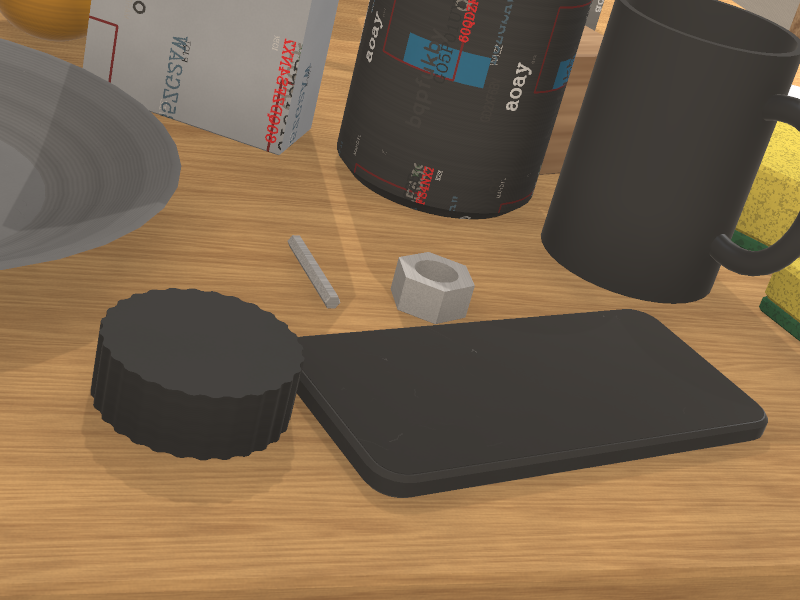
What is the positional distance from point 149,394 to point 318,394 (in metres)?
0.057

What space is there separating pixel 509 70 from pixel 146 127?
14.2 centimetres

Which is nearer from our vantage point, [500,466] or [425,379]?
[500,466]

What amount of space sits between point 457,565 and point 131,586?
8.7 centimetres

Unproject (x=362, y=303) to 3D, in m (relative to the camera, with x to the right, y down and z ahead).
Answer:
(-0.013, 0.001, 0.473)

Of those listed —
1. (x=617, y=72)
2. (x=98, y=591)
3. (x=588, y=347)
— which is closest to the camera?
(x=98, y=591)

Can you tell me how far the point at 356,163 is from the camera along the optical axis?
21.92 inches

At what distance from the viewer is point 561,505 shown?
15.46 inches

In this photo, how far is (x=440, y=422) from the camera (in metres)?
0.401

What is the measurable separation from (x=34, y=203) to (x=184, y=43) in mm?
122

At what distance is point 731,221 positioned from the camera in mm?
527

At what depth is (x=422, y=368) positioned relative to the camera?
0.426m

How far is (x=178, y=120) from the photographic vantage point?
0.577 meters

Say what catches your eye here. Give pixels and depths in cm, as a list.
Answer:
- phone (516, 399): 42.3 cm
- cap (195, 373): 36.9 cm

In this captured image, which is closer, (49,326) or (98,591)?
(98,591)

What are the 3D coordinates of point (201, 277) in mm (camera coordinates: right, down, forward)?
(-69, -8, 462)

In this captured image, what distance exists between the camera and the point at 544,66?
0.528m

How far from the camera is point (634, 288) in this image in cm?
52.7
